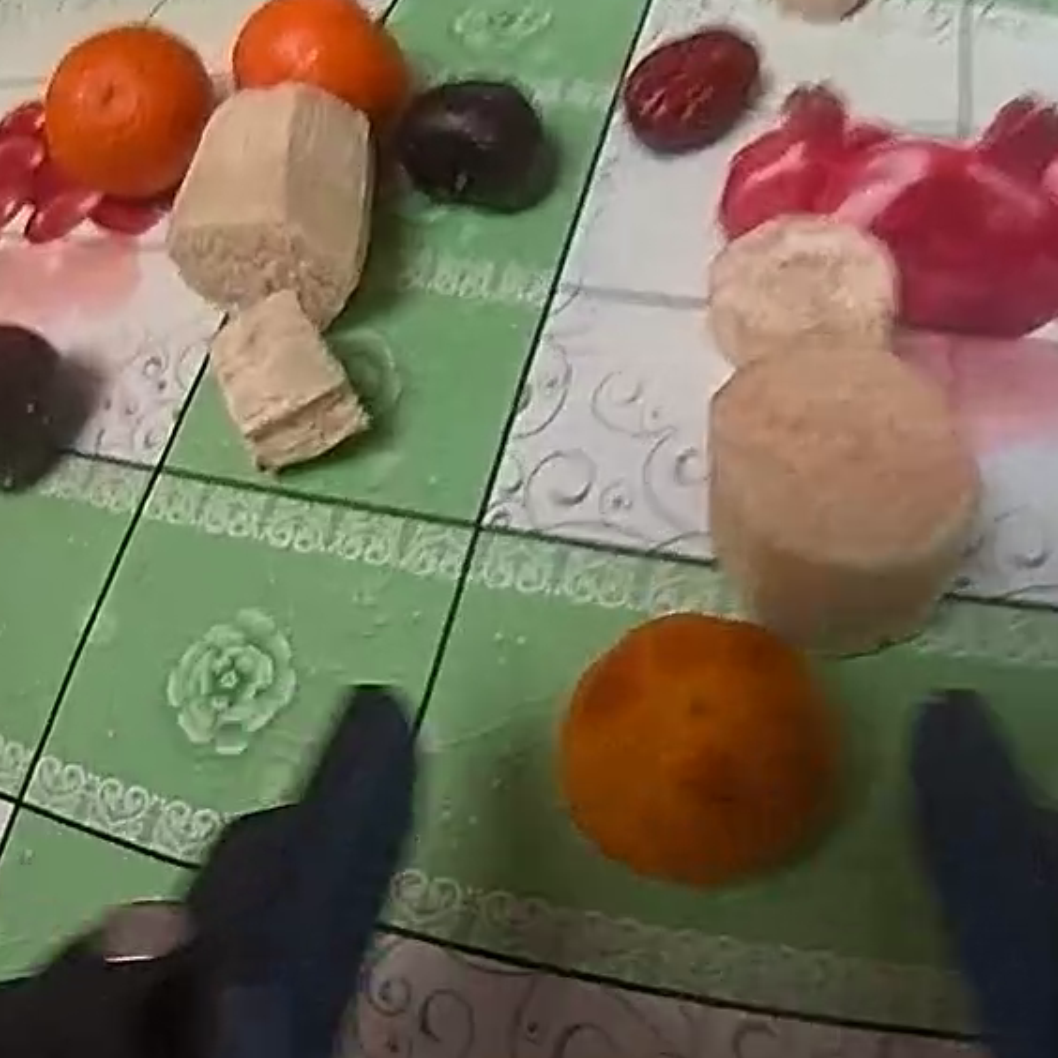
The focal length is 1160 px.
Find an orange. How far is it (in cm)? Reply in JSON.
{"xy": [696, 740], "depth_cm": 11.9}
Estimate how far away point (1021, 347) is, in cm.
17.8
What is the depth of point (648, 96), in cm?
20.3
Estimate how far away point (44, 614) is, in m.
0.17
